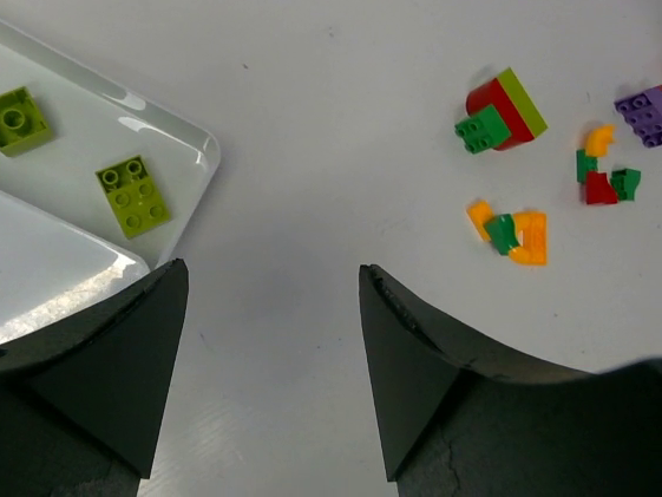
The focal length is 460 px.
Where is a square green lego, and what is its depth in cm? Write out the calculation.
Location: (138, 204)
Edges: (118, 163), (149, 229)
Apparent size = sqrt((149 - 118)**2 + (229 - 163)**2) = 73 px
Actual size ~ 4.9 cm
Distance from the camera = focal length * actual size / apparent size = 460 * 4.9 / 73 = 30.9 cm
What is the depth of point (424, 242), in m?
0.38
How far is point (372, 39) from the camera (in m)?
0.39
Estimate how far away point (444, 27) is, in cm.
41.6
